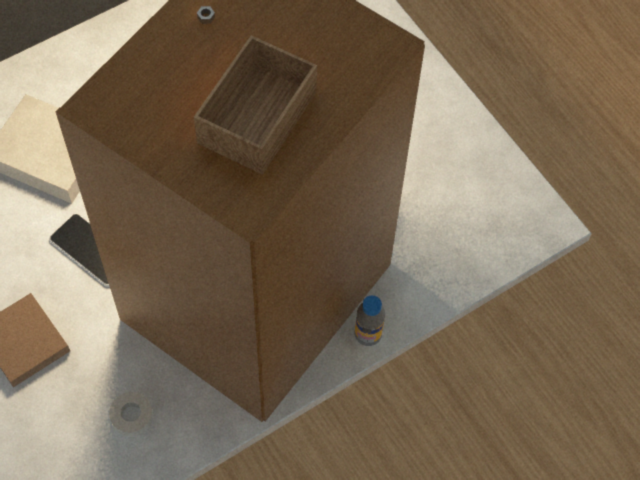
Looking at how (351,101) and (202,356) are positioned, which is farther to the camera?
(202,356)

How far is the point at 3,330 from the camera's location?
1989 millimetres

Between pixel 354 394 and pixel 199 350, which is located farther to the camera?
pixel 354 394

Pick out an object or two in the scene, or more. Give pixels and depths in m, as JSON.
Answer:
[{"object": "bin", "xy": [256, 104], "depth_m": 1.485}]

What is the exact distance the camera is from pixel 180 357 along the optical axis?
1.966 metres

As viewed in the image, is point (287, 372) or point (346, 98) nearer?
point (346, 98)

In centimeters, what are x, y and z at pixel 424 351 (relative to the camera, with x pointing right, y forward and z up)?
(23.3, 273.6, -24.9)

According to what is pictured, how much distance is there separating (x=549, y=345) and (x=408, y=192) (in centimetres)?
76.7

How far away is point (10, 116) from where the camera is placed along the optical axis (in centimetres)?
215.3

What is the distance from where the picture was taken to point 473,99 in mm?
2244

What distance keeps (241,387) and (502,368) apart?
3.276 ft

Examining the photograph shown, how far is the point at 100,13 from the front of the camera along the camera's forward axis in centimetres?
231.6

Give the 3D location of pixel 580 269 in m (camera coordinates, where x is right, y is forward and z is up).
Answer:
(0.603, 2.838, -0.068)

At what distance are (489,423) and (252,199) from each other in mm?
1385

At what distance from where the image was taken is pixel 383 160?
1673mm

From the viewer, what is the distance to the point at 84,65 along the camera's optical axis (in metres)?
2.262

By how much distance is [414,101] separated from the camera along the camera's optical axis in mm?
1639

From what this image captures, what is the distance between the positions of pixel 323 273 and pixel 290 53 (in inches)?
15.50
